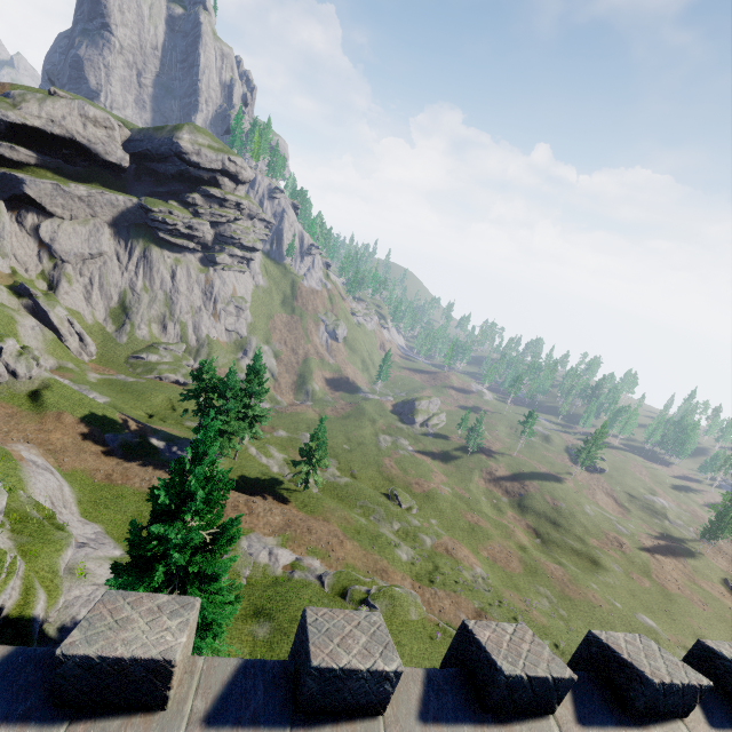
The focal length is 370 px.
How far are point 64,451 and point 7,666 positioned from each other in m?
37.0

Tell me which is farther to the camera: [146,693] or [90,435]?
[90,435]

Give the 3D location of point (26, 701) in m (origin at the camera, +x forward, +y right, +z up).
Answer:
(4.49, -4.16, -4.12)

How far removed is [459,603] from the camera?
36719mm

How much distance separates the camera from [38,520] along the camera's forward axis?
20172 mm

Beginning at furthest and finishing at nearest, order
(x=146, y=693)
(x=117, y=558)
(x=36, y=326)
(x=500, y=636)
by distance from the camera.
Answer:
(x=36, y=326) → (x=117, y=558) → (x=500, y=636) → (x=146, y=693)

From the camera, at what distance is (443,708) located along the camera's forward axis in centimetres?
569

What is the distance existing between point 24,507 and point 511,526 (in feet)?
203

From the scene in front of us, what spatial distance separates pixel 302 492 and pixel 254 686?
4152 cm

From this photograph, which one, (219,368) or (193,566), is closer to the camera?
(193,566)

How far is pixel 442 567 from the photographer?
41062mm

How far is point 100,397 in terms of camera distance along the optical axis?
48.8 metres

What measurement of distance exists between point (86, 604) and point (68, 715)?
795 inches

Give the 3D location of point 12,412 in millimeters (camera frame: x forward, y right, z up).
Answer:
(33688, -32582, -4264)

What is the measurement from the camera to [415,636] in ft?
84.1

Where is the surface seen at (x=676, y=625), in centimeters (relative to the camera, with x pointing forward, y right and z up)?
(4881, 4141, -3455)

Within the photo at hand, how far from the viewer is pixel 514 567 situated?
49969 millimetres

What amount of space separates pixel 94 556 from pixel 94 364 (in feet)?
156

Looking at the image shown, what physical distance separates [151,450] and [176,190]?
58795mm

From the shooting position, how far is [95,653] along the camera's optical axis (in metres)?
4.32

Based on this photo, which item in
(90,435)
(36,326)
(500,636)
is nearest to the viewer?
(500,636)

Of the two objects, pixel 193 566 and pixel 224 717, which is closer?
pixel 224 717

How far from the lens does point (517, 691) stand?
5.70m
